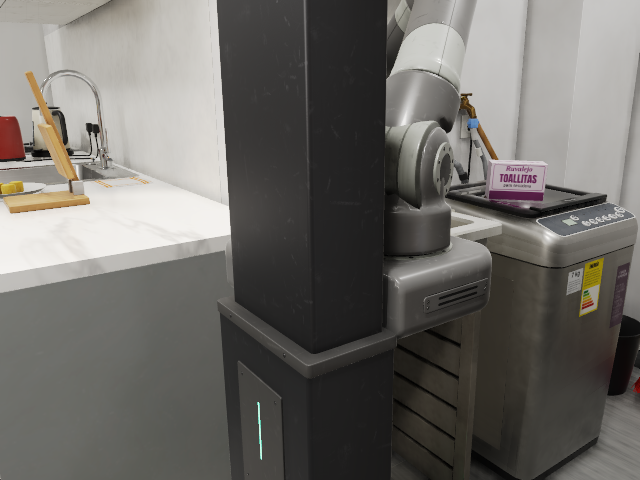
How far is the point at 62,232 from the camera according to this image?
1.136 meters

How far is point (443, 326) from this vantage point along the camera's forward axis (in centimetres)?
154.2

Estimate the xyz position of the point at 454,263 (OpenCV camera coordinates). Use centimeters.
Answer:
(16.5, 2.9, 66.3)

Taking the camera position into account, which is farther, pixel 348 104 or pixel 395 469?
pixel 395 469

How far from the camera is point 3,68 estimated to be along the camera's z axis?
2.999 m

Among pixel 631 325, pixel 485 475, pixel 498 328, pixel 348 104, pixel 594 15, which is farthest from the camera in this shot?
pixel 631 325

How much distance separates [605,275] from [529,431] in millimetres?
509

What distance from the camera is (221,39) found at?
628mm

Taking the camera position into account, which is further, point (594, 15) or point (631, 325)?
point (631, 325)

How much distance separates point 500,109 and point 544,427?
1170mm

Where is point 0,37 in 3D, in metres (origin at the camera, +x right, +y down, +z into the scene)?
(-1.745, -1.106, 2.961)

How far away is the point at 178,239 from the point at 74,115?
2.022 metres

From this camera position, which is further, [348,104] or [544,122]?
[544,122]

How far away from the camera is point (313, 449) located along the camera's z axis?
22.95 inches

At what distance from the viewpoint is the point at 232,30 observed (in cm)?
60.2

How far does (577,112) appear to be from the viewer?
200.2 centimetres

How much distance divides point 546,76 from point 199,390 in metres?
1.704

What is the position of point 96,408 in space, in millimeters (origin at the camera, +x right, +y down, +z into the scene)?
(-420, 317, 1018)

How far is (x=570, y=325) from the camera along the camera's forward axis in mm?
1537

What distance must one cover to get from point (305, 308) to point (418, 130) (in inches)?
10.19

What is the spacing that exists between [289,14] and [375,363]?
375 millimetres

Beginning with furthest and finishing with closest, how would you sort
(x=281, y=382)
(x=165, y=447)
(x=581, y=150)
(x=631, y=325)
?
(x=631, y=325)
(x=581, y=150)
(x=165, y=447)
(x=281, y=382)

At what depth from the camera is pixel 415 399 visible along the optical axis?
169.7cm
